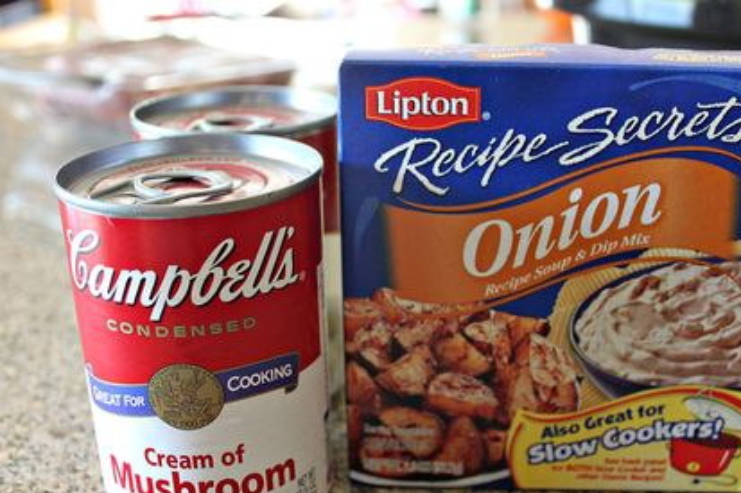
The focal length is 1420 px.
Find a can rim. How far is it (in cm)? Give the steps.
Pixel: (191, 149)
Endpoints: (54, 185), (320, 160)
Apparent span = √((320 - 54)² + (185 - 160)²) = 267 px
Physical span ≈ 7.1 cm
Depth = focal length × physical span / apparent span = 1420 × 7.1 / 267 = 37.8 cm
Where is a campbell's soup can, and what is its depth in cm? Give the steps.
Pixel: (252, 119)
Endpoints: (140, 103), (336, 142)
Apparent span = √((336 - 140)² + (142 - 103)²) = 200 px
Physical span ≈ 6.1 cm
Depth = focal length × physical span / apparent span = 1420 × 6.1 / 200 = 43.3 cm
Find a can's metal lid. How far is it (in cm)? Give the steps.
Pixel: (187, 176)
Endpoints: (56, 185), (320, 165)
Apparent span = √((320 - 56)² + (185 - 165)²) = 265 px
Physical span ≈ 6.9 cm
Depth = focal length × physical span / apparent span = 1420 × 6.9 / 265 = 37.0 cm
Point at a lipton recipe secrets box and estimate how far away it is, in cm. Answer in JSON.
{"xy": [564, 260], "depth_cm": 38.2}
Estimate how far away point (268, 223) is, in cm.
34.7
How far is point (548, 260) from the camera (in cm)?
38.2
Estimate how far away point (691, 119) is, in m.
0.365
